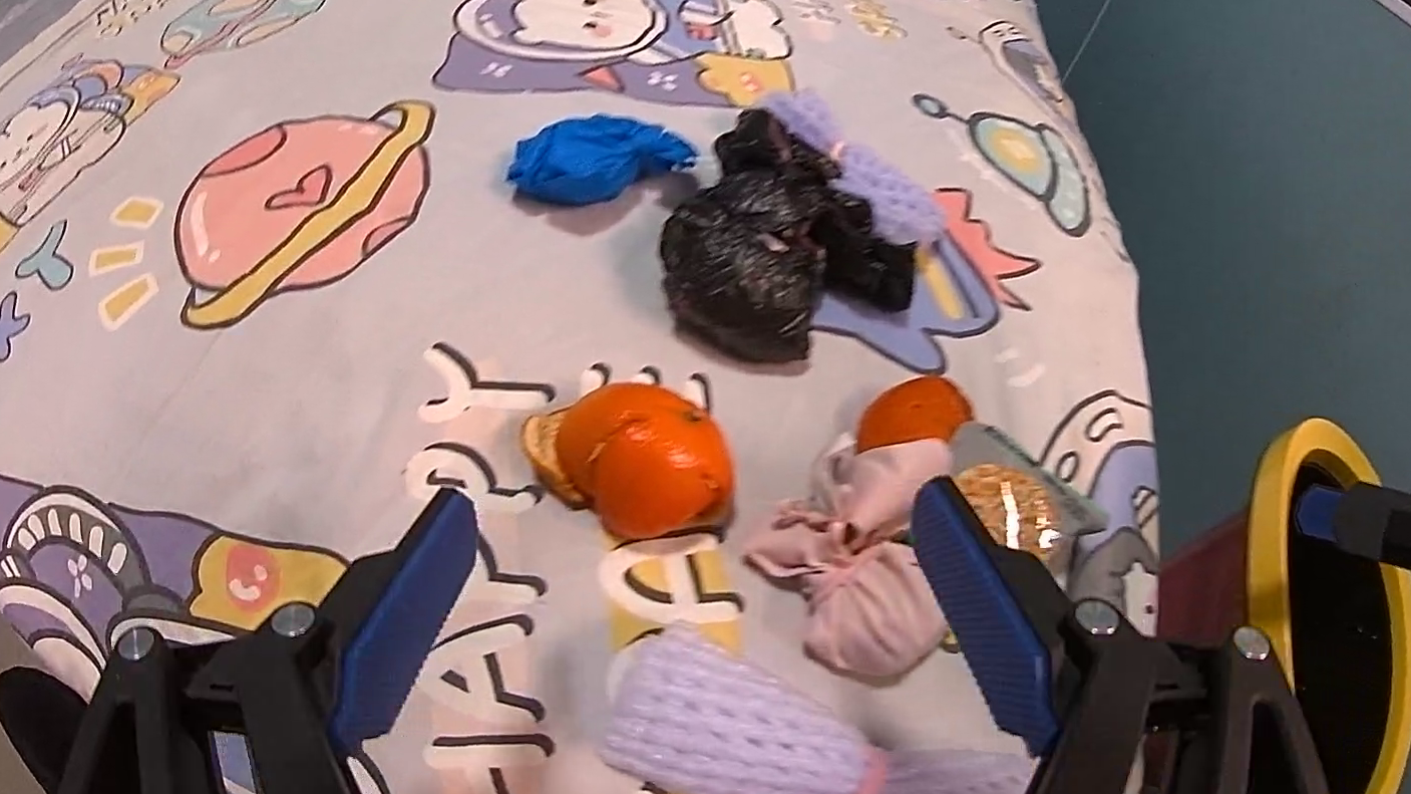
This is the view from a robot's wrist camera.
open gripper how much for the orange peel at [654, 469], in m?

0.064 m

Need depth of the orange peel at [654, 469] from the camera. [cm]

18.5 cm

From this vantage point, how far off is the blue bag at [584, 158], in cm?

27.3 cm

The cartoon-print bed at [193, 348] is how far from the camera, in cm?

20.3 cm

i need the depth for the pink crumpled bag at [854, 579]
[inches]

7.0 in

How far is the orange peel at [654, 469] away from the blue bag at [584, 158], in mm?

155 mm

